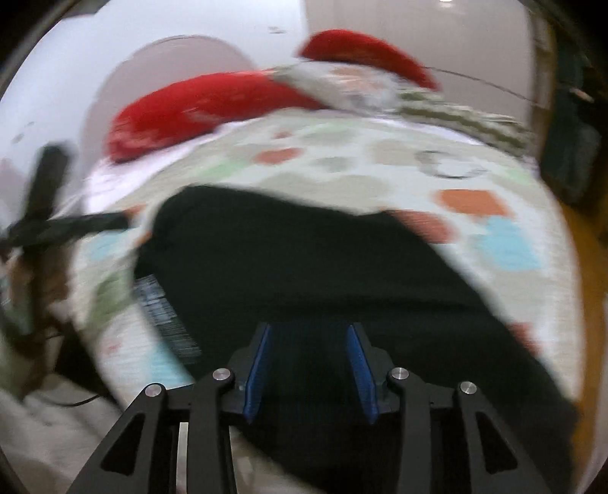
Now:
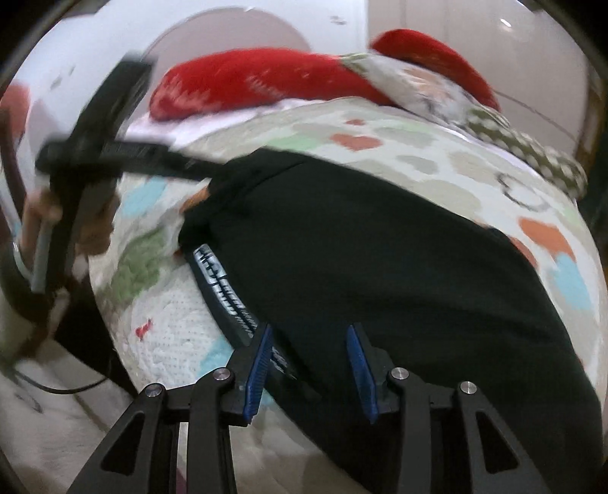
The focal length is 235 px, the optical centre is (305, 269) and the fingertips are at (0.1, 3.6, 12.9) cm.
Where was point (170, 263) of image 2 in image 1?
[131, 293]
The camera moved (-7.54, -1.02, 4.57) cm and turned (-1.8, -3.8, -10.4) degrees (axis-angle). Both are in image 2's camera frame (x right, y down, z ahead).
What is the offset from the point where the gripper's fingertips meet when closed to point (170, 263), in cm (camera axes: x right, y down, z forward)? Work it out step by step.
Match in image 1: (131, 293)
Lens distortion: too large to triangulate
Depth ≈ 20.2 cm
Right of the camera ≈ -13.2 cm
Down from the camera ≈ -0.6 cm
From the fingertips = (right, down, depth) − fingertips = (-13.2, -0.6, 20.2) − (0.1, 3.6, 12.9) = (-13.3, -4.2, 7.3) cm
Between the fingers? no
